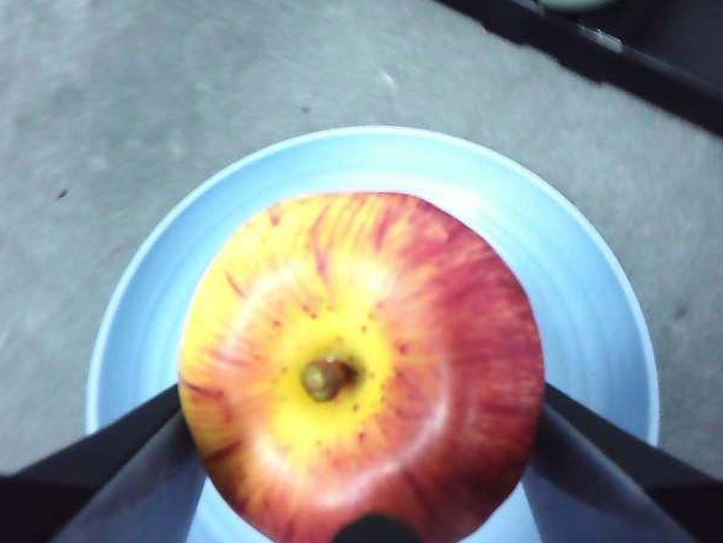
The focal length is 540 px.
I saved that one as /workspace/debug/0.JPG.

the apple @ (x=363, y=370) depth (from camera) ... 9 cm
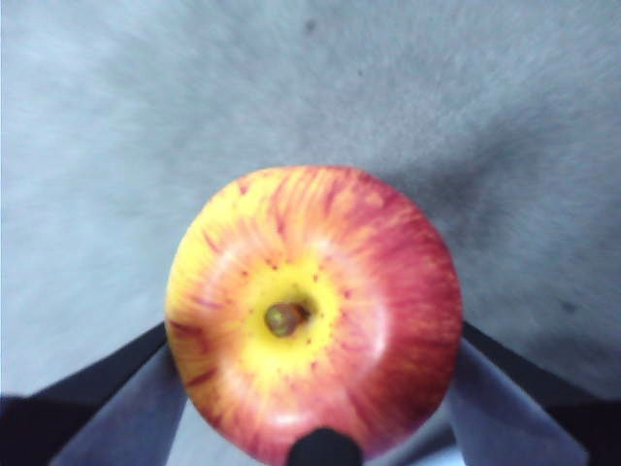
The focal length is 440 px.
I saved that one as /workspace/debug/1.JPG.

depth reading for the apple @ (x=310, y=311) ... 9 cm
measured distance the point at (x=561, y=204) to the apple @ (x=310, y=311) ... 11 cm
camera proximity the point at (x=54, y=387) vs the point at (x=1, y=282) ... the point at (x=54, y=387)
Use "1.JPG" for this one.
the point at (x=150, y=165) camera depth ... 17 cm
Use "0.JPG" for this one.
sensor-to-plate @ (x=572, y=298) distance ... 21 cm
